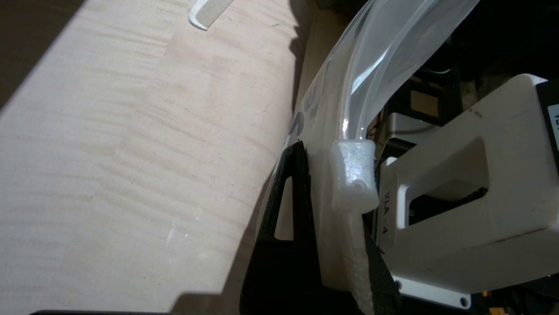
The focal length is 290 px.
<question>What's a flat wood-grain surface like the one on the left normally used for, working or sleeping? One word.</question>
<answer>Working</answer>
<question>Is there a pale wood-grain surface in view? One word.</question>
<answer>Yes</answer>
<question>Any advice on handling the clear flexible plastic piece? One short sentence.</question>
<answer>Grip it gently so it doesn't bend or crease.</answer>
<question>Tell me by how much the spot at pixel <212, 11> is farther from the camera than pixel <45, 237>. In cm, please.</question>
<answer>11.7 cm</answer>
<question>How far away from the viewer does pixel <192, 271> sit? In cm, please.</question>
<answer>19.5 cm</answer>
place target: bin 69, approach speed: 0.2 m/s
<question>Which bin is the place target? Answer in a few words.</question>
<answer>bin 69</answer>
